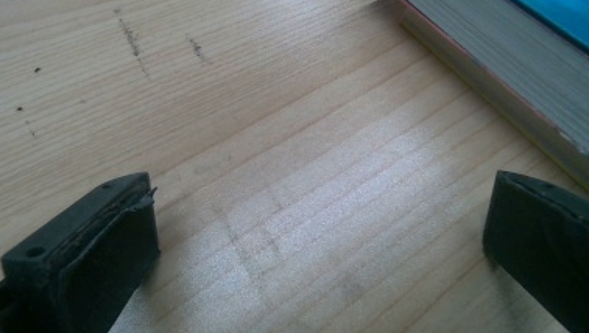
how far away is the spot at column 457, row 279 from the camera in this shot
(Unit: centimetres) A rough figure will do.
9 centimetres.
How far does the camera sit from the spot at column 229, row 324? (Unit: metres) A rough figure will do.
Looks like 0.09 metres.
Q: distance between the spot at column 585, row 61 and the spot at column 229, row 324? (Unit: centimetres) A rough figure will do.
Around 11 centimetres, point to point.
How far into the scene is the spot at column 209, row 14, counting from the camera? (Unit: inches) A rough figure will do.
The depth is 5 inches.
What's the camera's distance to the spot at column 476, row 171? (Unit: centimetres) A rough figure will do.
Close to 11 centimetres.
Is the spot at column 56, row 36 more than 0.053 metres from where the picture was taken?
yes
